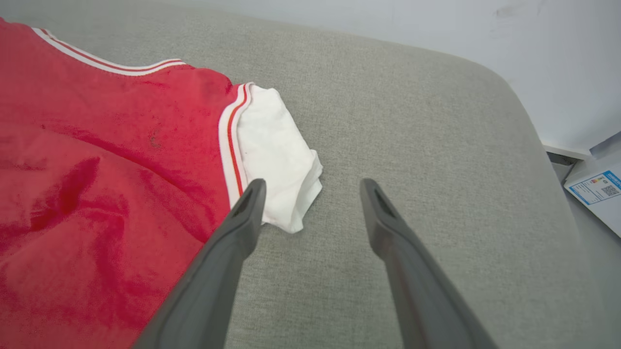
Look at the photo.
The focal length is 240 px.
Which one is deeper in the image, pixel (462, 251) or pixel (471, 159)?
pixel (471, 159)
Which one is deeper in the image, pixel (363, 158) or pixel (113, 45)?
pixel (113, 45)
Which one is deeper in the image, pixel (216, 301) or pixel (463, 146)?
pixel (463, 146)
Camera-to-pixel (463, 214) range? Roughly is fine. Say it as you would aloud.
twenty-one centimetres
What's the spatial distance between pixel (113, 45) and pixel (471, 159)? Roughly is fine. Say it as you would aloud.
forty-three centimetres
